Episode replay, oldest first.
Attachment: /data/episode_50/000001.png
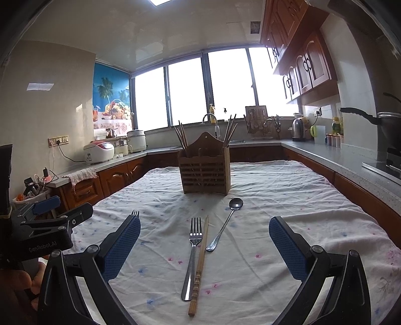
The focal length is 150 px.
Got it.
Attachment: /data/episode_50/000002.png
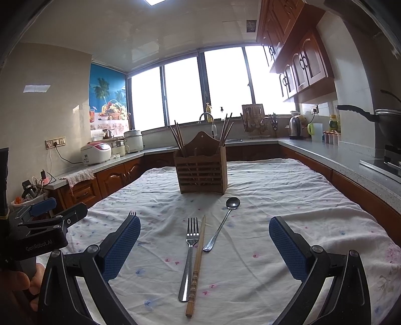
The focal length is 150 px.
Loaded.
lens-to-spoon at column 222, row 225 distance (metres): 0.294
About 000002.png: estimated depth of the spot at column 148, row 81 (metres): 2.162
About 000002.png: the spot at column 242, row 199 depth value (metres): 0.396
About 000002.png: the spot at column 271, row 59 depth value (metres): 1.335
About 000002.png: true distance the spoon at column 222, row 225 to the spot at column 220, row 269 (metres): 0.113
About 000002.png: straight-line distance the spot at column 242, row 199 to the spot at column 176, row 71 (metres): 2.394
